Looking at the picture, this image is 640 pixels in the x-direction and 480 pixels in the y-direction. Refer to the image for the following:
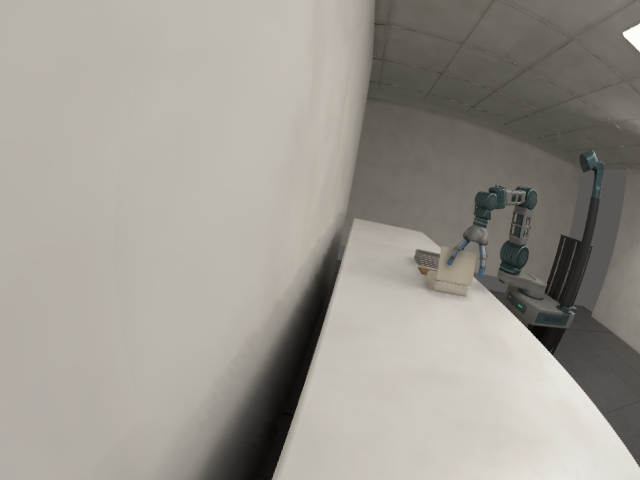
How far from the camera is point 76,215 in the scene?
0.100 meters

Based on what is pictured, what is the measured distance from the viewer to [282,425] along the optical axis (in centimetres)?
113.5

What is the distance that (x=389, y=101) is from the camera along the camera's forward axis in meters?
4.482

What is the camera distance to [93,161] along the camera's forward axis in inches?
4.10

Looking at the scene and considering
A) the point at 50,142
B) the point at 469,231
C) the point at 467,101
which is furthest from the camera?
the point at 467,101

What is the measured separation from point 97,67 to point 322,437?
0.443 metres

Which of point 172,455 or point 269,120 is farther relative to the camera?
point 269,120

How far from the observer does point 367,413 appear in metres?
0.350

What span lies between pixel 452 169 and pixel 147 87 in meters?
5.339

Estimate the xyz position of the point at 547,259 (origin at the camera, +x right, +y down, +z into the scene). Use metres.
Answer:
(5.295, 0.454, 4.490)

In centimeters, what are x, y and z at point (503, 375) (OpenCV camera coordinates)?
(42.5, 31.4, 44.7)

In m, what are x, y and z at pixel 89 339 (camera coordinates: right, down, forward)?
(-0.148, 0.064, 0.114)

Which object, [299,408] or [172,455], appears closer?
[172,455]

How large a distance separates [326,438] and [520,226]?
113.0 centimetres

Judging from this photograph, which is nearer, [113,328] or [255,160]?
[113,328]

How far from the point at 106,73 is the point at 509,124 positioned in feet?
17.662

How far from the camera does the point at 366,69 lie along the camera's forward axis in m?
2.077

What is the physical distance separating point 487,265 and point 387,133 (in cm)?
344.5

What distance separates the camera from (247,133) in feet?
0.951

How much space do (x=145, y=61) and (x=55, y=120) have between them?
2.86 inches

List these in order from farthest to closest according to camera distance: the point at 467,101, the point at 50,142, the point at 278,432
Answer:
1. the point at 467,101
2. the point at 278,432
3. the point at 50,142

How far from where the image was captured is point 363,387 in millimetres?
411

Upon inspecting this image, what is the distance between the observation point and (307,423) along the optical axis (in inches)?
12.50
